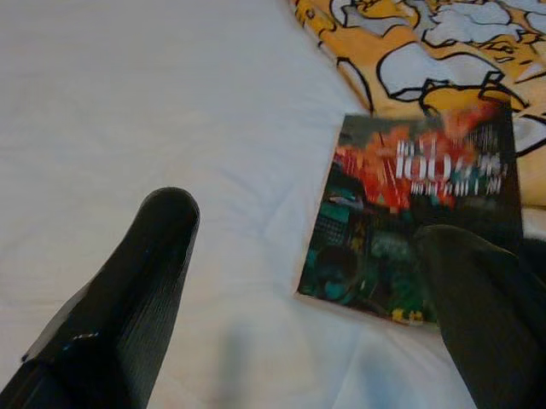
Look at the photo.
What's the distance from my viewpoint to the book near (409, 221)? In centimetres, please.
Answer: 25.7 cm
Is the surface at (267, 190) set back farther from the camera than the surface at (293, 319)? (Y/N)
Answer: Y
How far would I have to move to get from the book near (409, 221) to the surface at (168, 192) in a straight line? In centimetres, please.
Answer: 20.9 cm
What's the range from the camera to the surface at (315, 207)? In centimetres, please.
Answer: 27.2 cm
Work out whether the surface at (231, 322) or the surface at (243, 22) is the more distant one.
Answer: the surface at (243, 22)
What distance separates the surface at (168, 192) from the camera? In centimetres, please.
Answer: 9.2 cm
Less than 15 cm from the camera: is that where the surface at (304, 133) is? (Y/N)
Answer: N
